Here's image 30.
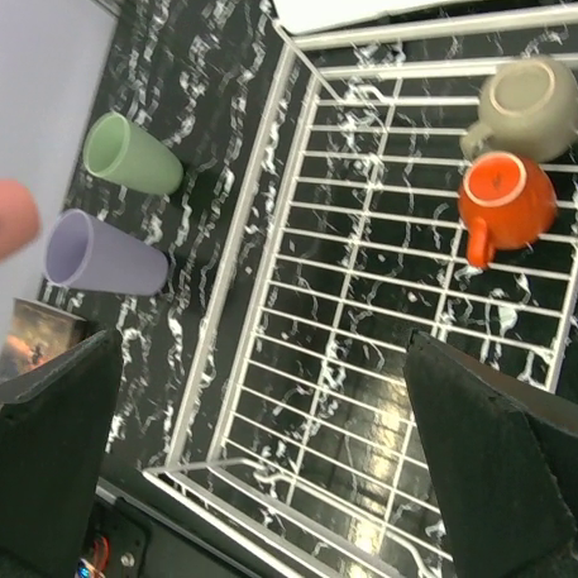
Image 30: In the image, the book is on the left.
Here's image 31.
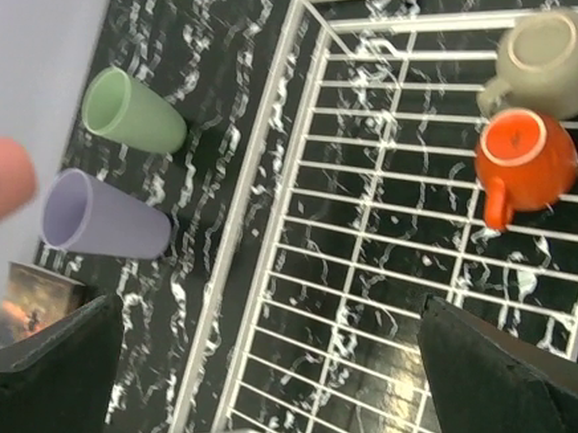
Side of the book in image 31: left.
